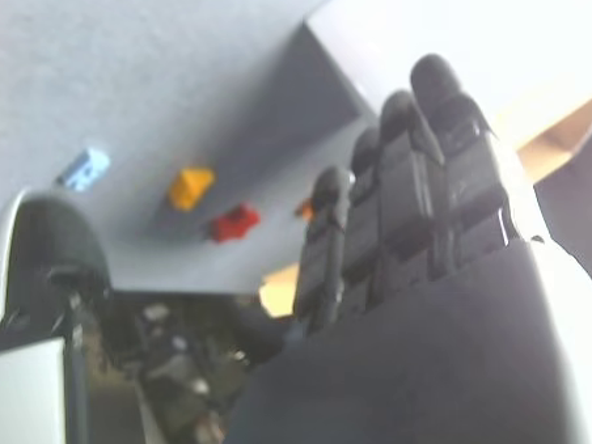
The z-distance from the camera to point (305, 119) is 426 mm.
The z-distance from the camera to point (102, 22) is 250 mm.
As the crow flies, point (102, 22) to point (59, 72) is 40 mm.
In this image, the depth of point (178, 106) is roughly 331 mm.
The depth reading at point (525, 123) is 241 mm.
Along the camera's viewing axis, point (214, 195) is 461 mm out.
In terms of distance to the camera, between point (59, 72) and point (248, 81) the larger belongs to point (248, 81).
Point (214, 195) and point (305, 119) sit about 124 mm from each other.
